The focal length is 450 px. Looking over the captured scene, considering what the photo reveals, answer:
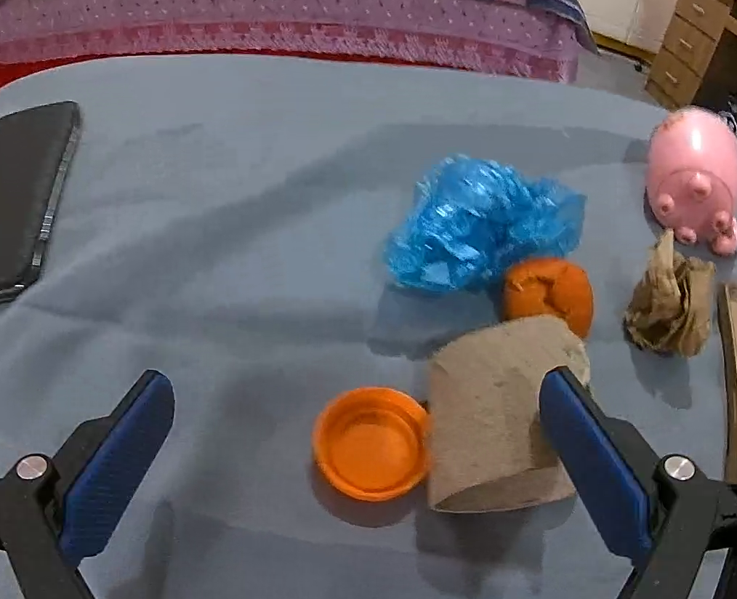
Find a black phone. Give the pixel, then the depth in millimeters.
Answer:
(2, 205), 175 millimeters

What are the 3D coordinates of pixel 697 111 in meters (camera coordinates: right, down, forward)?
(0.233, -0.122, 0.231)

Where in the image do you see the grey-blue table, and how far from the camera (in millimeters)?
(209, 238), 195 millimeters

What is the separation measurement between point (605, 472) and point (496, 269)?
11.9 cm

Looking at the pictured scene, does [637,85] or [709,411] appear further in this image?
[637,85]

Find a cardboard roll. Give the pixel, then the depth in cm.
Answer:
[493,419], 12.5 cm

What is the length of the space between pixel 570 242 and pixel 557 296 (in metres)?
0.036

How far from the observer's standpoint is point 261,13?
2.887 feet

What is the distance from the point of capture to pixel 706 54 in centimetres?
136.0

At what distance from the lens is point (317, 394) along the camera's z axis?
0.536 ft

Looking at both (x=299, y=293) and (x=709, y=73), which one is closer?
(x=299, y=293)

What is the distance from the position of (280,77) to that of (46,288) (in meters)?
0.220

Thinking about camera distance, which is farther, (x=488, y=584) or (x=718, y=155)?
(x=718, y=155)

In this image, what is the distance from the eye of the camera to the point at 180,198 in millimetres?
205

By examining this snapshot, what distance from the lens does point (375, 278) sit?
199mm

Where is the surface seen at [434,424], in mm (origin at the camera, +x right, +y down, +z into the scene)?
(21, 41, 142)

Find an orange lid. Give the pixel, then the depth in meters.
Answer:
[371, 453], 0.151 meters

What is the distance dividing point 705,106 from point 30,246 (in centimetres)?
236.3

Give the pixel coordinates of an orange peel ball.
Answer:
[549, 292]

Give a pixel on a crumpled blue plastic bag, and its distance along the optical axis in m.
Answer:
(482, 223), 0.179 m

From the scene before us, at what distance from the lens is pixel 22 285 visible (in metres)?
0.157

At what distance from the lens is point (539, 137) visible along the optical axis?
26.8 centimetres

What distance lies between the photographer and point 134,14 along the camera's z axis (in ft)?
2.722
